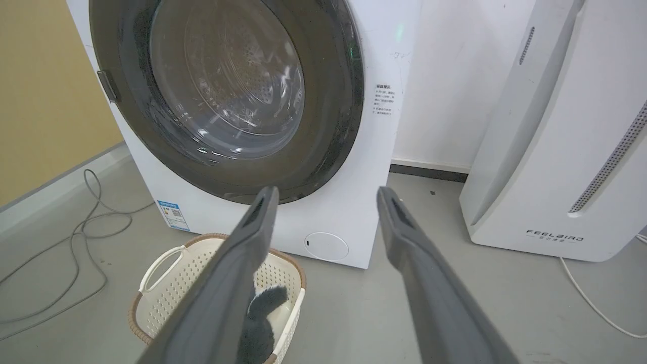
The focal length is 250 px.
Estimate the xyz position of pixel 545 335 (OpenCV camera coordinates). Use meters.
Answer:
(0.511, 0.358, 0.545)

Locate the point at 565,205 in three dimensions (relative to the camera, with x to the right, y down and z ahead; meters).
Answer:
(0.589, 0.062, 0.587)

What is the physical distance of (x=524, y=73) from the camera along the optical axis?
1.817 feet

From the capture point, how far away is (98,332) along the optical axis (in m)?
0.538

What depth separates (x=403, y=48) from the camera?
13.42 inches

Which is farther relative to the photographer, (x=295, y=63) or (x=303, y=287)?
(x=303, y=287)

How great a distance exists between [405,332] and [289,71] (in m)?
0.598

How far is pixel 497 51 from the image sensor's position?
2.404 feet

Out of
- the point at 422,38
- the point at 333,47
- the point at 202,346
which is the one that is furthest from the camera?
the point at 422,38

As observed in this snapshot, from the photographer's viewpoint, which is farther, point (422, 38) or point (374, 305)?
point (422, 38)

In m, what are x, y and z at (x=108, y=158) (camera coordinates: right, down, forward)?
(-0.956, -0.093, 1.085)

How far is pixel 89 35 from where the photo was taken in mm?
438

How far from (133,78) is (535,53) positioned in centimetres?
81.5

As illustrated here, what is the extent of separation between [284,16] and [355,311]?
61.1 cm

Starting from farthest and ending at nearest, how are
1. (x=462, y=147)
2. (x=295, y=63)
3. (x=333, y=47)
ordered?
(x=462, y=147) → (x=295, y=63) → (x=333, y=47)

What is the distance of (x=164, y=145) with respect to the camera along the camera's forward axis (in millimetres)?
517

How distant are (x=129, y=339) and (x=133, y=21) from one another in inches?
25.20

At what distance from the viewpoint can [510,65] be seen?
741mm

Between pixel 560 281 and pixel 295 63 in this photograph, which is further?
pixel 560 281

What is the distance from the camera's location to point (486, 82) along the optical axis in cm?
78.5

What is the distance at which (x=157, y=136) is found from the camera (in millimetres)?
507

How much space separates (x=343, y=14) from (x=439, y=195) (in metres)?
0.815

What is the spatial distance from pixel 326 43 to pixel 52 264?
3.148 ft
